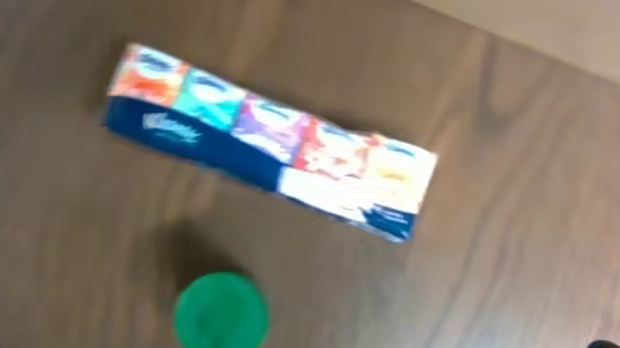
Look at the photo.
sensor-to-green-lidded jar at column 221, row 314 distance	35 centimeters.
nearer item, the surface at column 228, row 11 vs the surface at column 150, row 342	The surface at column 150, row 342.
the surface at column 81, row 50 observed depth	47 centimeters.
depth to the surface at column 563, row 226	45 centimeters.
